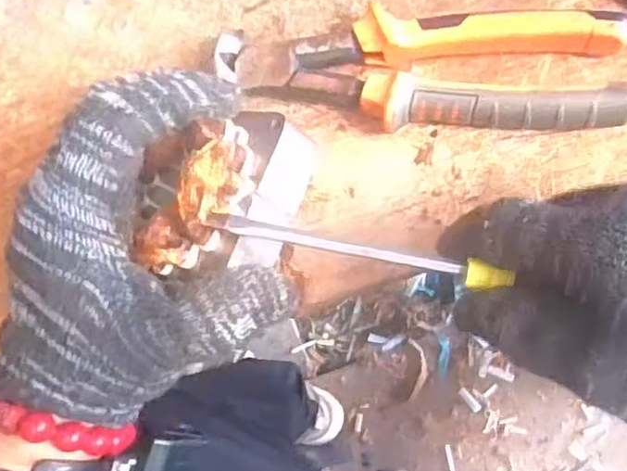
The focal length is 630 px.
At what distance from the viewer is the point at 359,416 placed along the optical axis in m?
0.958

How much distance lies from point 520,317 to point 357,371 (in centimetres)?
79.9

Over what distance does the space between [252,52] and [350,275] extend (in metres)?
0.115

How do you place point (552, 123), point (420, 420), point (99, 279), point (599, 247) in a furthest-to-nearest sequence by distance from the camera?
1. point (420, 420)
2. point (552, 123)
3. point (99, 279)
4. point (599, 247)

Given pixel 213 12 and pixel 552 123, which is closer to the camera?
pixel 552 123

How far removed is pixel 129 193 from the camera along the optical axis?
27.0cm

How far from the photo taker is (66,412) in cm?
26.3

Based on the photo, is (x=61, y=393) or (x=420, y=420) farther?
(x=420, y=420)

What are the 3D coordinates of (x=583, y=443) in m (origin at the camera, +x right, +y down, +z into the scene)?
(0.416, 0.320, 0.873)

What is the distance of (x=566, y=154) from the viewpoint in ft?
0.970

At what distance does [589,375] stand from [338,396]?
2.715 ft

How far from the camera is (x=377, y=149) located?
320mm

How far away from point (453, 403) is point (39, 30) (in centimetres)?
75.0

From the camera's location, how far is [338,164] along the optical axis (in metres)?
0.322

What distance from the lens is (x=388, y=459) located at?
92.7 cm

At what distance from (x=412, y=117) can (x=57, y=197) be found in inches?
5.94

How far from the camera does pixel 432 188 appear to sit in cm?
30.9

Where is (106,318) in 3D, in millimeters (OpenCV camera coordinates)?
(-72, 32, 251)

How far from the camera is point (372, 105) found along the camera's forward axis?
302 millimetres

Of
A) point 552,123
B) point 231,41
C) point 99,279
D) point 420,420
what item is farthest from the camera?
point 420,420

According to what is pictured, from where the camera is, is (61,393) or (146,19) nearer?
(61,393)

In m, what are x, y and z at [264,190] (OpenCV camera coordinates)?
(-0.016, -0.016, 0.257)

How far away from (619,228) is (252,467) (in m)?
0.385
